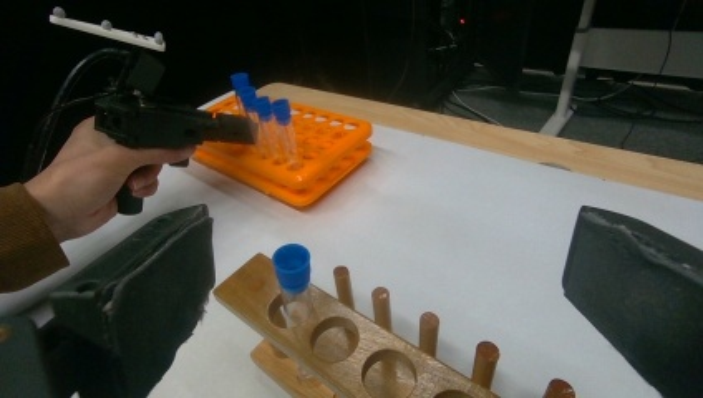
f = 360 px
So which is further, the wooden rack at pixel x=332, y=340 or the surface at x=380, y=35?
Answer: The surface at x=380, y=35.
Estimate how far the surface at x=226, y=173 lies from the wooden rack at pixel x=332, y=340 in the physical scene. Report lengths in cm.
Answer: Around 30.9 cm.
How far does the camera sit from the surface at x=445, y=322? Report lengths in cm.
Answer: Around 25.9 cm.
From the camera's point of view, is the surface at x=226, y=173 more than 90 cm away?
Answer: No.
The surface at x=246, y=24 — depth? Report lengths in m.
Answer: Around 1.428 m.
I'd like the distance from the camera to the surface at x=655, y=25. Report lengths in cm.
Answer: Around 147.0 cm.
